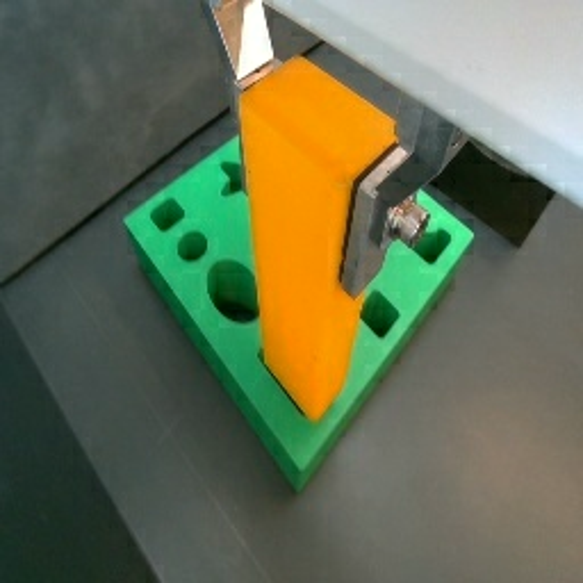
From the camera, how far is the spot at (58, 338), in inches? 12.7 in
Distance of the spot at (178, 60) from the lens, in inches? 16.8 in
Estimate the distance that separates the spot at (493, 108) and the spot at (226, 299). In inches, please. 11.3 in
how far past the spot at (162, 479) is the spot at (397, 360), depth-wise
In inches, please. 1.9 in
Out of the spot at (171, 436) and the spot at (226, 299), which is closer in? the spot at (171, 436)
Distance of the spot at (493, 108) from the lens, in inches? 2.5 in
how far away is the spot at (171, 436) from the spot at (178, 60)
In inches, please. 13.1 in
